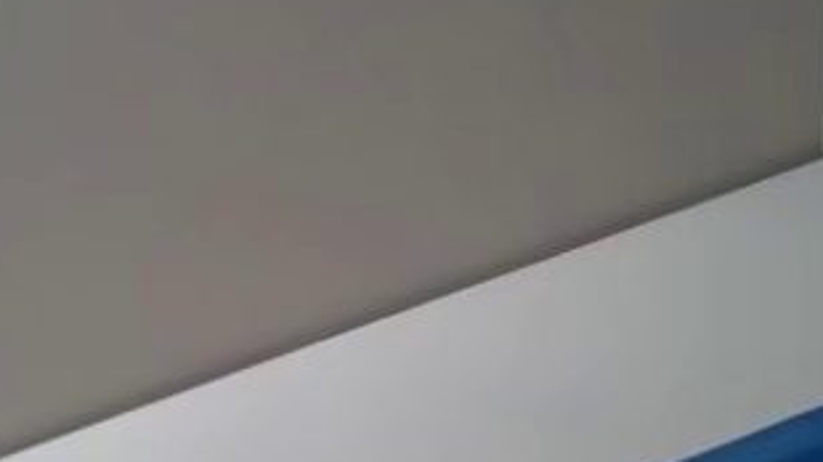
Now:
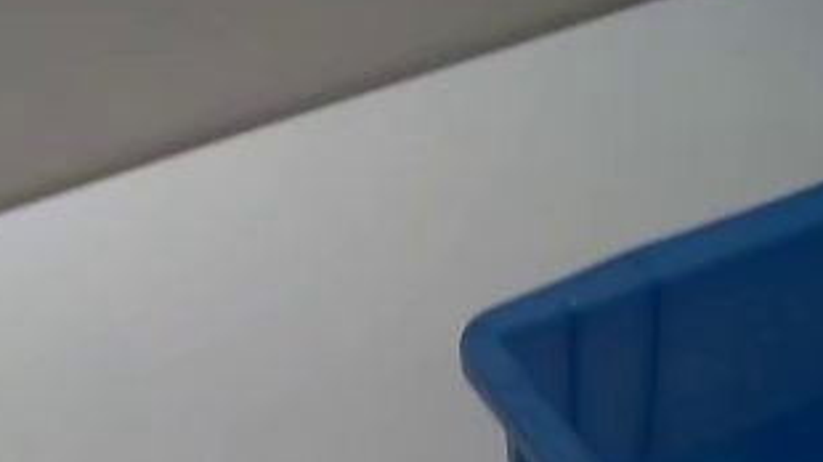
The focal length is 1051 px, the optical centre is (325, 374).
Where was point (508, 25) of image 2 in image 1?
[533, 242]
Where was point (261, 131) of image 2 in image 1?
[311, 348]
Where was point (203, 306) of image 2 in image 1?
out of view
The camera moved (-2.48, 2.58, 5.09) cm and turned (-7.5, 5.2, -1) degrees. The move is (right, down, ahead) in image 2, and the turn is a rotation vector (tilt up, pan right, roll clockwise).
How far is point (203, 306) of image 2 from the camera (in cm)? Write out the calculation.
Match in image 1: out of view, so can't triangulate
Depth by eye: about 36.7 cm
